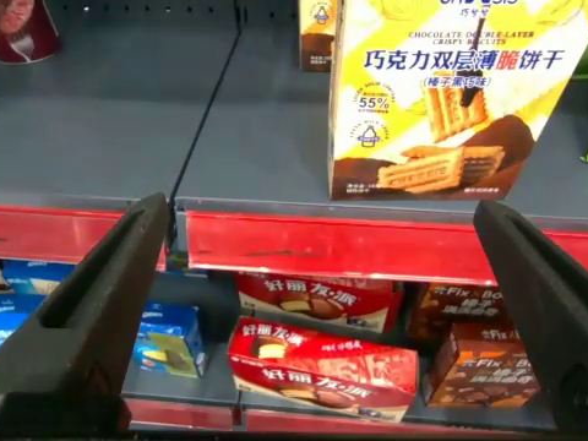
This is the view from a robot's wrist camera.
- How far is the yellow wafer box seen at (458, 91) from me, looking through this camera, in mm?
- 202 mm.
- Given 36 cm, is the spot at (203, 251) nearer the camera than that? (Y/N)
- Y.
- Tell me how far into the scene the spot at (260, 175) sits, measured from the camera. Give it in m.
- 0.281 m.
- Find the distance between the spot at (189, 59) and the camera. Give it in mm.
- 402 mm.
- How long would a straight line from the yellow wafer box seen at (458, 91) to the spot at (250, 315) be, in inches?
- 21.2 in.
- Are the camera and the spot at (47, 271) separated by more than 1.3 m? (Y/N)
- N.
